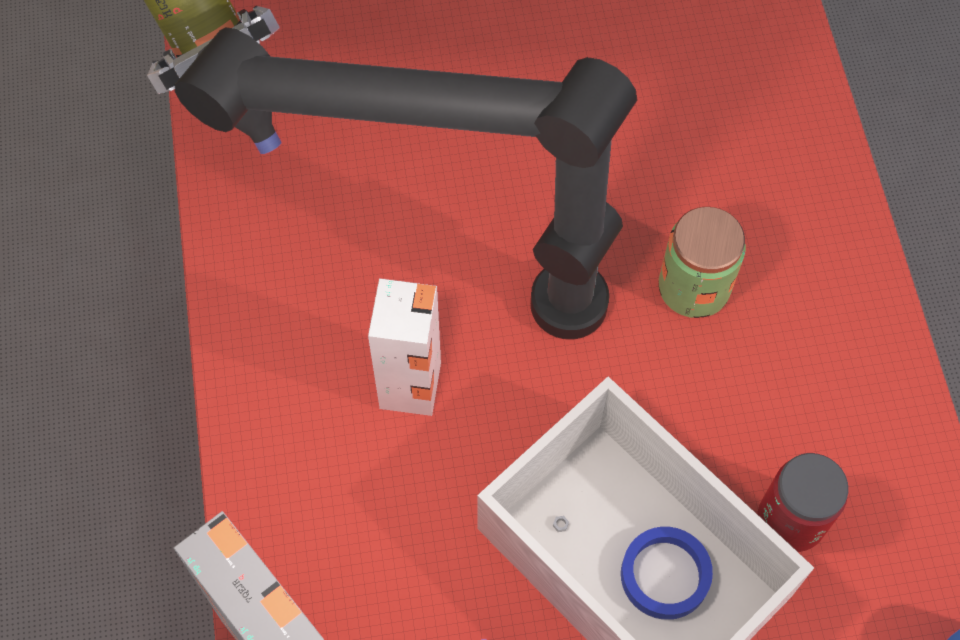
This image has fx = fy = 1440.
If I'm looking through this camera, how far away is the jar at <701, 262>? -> 1.65 m
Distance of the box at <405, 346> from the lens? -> 1.53 m
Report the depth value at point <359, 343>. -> 1.75 m
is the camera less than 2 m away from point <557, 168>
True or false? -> true
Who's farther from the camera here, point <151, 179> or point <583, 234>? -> point <151, 179>
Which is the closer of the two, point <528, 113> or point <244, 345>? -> point <528, 113>
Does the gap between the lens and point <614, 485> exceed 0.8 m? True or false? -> true
